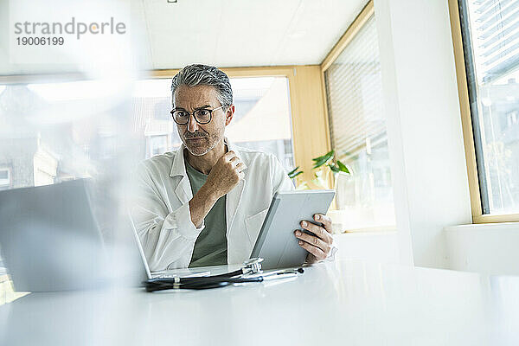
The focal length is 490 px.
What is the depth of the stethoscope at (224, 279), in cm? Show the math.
Endpoints: (144, 287), (304, 266)
Physical span ≈ 21.3 cm
Span in pixels = √((304 - 144)² + (287 - 266)²) = 161 px
Distance = focal length · physical span / span in pixels = 490 · 21.3 / 161 = 64.8 cm
